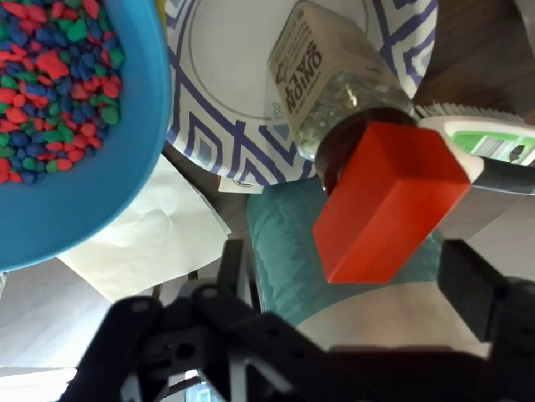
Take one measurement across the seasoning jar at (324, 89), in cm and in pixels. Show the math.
Real size ≈ 5.4 cm
Opposite edges: (287, 117), (377, 51)
Size in the image = √((377 − 287)² + (117 − 51)²) = 112 px
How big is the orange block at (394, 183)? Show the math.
Real size ≈ 6.7 cm
Opposite edges: (323, 267), (438, 134)
Size in the image = √((438 − 323)² + (267 − 134)²) = 176 px
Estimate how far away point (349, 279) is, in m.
0.166
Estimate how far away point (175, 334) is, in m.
0.111
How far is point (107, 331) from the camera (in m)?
0.100
